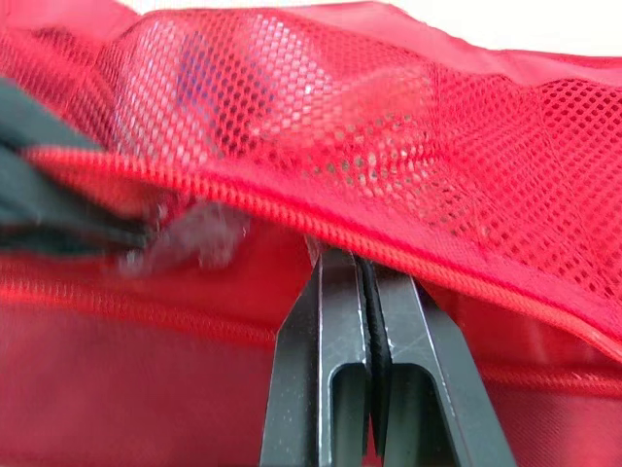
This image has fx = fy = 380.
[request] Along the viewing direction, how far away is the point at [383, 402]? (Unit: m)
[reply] 0.061 m
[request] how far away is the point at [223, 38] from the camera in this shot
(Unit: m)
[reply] 0.107 m
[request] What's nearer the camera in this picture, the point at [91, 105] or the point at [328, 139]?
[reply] The point at [328, 139]
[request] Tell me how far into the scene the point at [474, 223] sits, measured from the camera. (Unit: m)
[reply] 0.087 m
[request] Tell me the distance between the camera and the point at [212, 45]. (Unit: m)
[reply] 0.106 m
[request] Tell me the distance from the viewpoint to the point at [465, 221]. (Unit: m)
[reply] 0.086 m
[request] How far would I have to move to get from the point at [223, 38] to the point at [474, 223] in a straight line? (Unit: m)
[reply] 0.085 m
